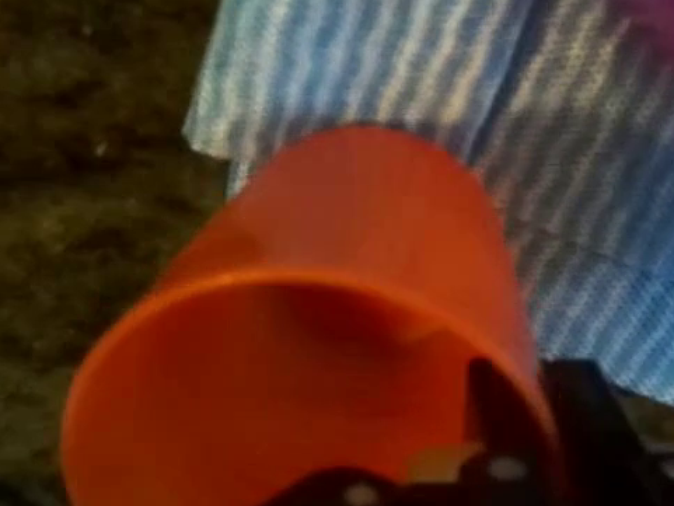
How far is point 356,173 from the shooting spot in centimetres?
18.0

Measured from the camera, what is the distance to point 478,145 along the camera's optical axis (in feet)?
0.714

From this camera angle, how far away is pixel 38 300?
24.3cm

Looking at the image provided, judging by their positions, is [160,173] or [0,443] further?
[0,443]

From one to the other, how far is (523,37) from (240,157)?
0.064 m

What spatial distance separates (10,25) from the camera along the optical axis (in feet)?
0.700

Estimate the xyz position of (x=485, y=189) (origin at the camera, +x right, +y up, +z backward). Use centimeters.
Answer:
(3.1, 1.3, -21.9)

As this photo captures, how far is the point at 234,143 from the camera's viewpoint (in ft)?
0.728

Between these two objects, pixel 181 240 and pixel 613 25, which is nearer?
pixel 613 25

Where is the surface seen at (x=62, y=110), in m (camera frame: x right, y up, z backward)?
(-0.058, 0.030, -0.221)

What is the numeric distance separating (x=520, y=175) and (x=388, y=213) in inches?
2.55

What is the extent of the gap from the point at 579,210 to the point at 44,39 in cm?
11.8

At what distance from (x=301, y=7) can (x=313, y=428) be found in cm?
8.3

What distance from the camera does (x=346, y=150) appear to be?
0.636 feet

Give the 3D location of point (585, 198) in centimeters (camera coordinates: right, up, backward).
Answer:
(5.3, 1.2, -22.2)

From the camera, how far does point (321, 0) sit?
8.08 inches

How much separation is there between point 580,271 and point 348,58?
0.236 ft

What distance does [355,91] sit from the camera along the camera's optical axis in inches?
8.41

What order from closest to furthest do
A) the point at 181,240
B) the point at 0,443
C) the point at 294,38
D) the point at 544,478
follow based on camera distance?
the point at 544,478 < the point at 294,38 < the point at 181,240 < the point at 0,443

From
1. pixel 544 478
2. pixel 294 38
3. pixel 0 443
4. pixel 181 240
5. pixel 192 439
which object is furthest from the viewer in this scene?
pixel 0 443

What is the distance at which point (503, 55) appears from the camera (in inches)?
8.20

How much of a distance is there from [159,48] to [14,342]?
8.4 centimetres

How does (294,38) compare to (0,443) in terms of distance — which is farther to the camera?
(0,443)
